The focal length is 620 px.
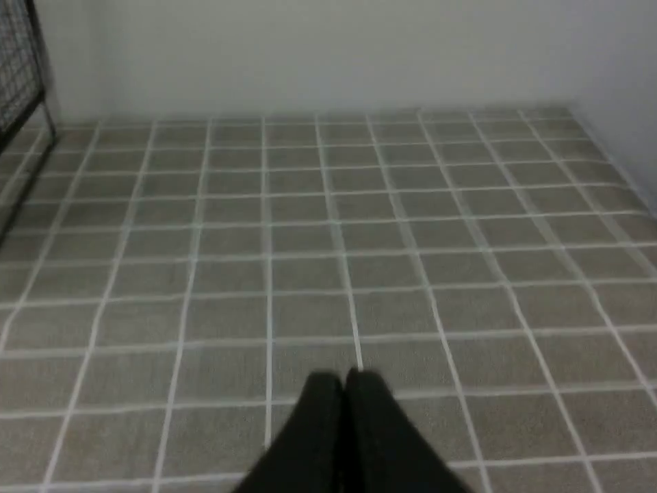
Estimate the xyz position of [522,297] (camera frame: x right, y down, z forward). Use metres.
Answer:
(0.117, 0.031, 0.376)

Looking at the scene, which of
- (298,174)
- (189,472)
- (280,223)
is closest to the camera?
(189,472)

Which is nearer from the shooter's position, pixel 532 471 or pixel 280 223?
pixel 532 471

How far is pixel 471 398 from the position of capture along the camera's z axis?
1.021ft

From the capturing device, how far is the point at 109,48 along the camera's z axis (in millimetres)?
529

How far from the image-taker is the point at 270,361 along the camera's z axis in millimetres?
327

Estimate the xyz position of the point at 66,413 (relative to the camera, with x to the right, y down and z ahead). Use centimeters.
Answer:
(-12.7, 8.1, 30.1)

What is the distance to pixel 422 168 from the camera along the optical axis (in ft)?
1.645

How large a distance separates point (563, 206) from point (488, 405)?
20.9cm

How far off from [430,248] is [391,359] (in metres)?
0.107

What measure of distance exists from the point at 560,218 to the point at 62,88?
0.428 m

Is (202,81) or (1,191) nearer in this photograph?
(1,191)

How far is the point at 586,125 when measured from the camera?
566mm

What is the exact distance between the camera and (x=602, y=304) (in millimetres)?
375

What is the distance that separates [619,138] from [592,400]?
0.384m

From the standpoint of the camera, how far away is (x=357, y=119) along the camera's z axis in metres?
0.575

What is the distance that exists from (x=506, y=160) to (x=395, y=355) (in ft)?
0.815

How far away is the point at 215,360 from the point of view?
12.90 inches

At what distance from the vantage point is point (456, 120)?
0.574 meters

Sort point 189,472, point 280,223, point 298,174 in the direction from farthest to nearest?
point 298,174 → point 280,223 → point 189,472

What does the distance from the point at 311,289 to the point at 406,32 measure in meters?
0.280

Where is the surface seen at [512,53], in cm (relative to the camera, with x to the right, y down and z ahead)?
(16.4, -17.2, 56.0)
